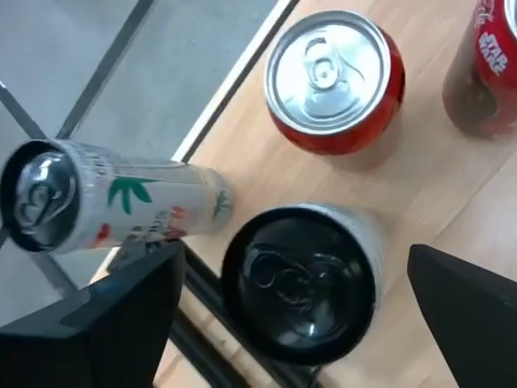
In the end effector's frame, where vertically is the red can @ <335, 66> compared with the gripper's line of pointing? 2.2 inches up
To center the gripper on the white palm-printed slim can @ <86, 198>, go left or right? left
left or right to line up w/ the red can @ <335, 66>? right
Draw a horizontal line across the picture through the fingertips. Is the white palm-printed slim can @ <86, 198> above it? yes
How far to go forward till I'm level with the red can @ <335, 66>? 2.3 inches
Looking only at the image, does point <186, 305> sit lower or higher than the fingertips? lower
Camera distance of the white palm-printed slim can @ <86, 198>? 6.1 inches
